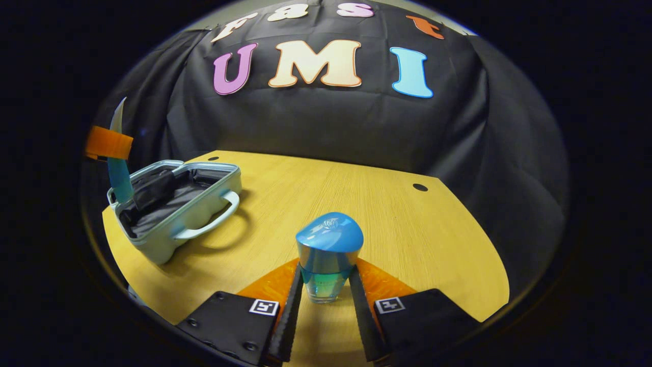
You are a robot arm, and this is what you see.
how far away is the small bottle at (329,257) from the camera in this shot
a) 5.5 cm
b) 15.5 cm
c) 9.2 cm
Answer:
c
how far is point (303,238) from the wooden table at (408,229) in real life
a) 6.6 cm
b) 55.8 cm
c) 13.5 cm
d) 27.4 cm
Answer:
d
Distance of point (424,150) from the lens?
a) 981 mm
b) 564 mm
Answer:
b
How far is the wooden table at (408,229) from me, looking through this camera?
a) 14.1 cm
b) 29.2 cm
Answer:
b
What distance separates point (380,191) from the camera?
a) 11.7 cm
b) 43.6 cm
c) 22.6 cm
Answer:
b
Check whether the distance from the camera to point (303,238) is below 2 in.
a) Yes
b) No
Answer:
b
